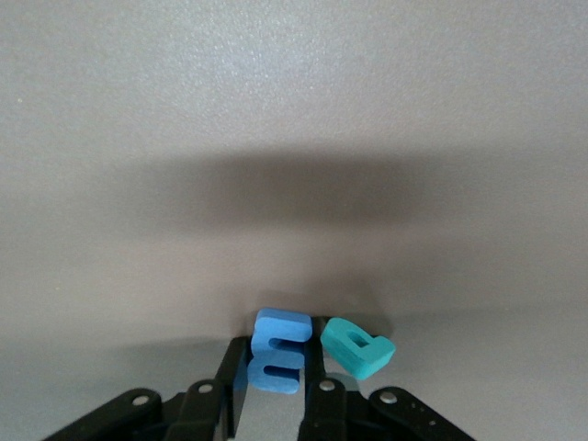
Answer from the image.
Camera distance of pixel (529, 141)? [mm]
132 millimeters
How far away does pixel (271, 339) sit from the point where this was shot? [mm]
148 millimeters
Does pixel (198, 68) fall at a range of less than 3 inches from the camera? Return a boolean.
false
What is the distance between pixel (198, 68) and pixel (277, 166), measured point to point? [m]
0.044 meters
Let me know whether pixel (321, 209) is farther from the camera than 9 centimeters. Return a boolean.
true
